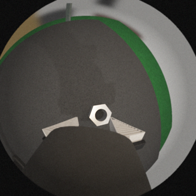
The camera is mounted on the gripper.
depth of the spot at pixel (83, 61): 14.6 cm
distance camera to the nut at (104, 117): 13.0 cm
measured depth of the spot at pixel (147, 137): 17.8 cm
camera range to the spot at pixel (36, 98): 10.6 cm
